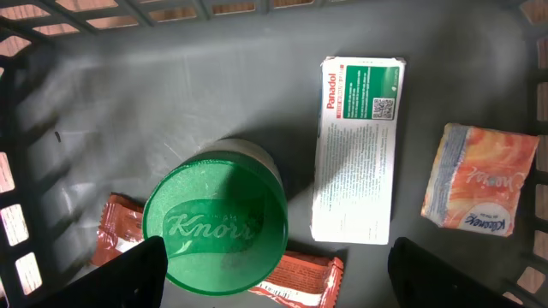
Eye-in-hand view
Camera-to-spot at pixel [72, 185] range? Reply in plain English. -> It's roughly 20.2 cm from the lens.
What depth would a depth sensor at the camera report for the spot at pixel [248, 116]? Reply in plain English. -> About 19.8 cm.
In this image, which is closer: the spot at pixel [227, 292] or the spot at pixel [285, 79]? Reply in plain English. -> Pretty sure it's the spot at pixel [227, 292].
what depth is the spot at pixel [505, 129] at
Reply in plain English. -> It's 20.1 cm away.
Let me know the depth of the spot at pixel [481, 228]. Reply in plain English. -> Looks like 18.8 cm.
what depth is the spot at pixel [347, 38] at
Reply in plain English. -> Maybe 19.1 cm.
